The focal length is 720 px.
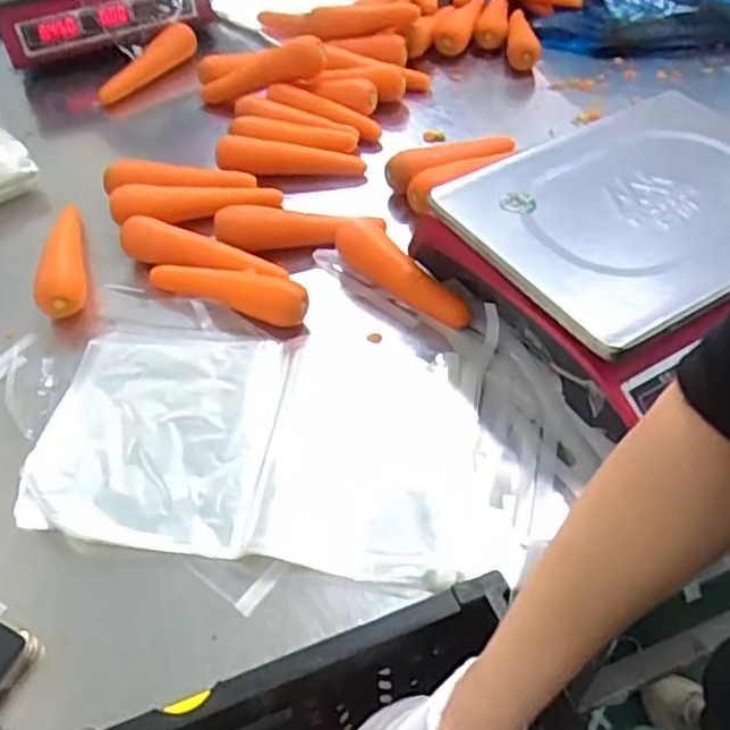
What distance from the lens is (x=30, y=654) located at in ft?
1.528

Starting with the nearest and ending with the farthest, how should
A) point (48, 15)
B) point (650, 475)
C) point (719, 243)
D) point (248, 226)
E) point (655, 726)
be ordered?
point (650, 475), point (719, 243), point (248, 226), point (48, 15), point (655, 726)

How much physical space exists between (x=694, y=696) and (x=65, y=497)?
105.4cm

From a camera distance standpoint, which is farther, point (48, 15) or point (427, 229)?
point (48, 15)

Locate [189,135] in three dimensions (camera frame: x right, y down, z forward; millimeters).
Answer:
(-281, -368, 1140)

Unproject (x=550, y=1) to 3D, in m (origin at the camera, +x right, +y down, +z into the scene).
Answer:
(0.268, -0.527, 1.042)

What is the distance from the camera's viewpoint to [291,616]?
1.582 feet

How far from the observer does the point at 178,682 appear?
47.3 cm

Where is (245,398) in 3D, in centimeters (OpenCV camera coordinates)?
(-10.0, 2.8, 59.7)

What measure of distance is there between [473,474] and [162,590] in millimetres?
239

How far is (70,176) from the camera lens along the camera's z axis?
45.64 inches

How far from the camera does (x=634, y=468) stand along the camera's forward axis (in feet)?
1.057

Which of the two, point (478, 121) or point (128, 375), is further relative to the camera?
point (478, 121)

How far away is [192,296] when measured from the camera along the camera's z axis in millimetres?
681

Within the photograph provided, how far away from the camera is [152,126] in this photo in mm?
1114

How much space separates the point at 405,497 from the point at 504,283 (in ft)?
0.605

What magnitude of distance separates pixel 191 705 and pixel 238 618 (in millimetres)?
85

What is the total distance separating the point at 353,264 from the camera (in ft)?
2.314

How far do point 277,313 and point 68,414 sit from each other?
195 mm

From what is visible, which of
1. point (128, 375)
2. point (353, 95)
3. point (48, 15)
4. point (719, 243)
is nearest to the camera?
point (719, 243)

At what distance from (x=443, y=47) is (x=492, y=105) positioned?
0.153 metres

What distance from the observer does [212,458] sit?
55.8 cm
